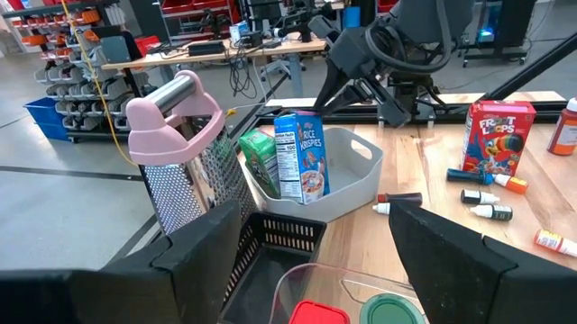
| the green packet at pixel [261, 162] depth | 0.43 meters |
| the tray at pixel [361, 166] horizontal side vs hand | Right |
| remaining stroke from the jaw tips to the tray at pixel [361, 166] | 0.39 meters |
| the green packet at pixel [261, 162] L/R of the jaws | Left |
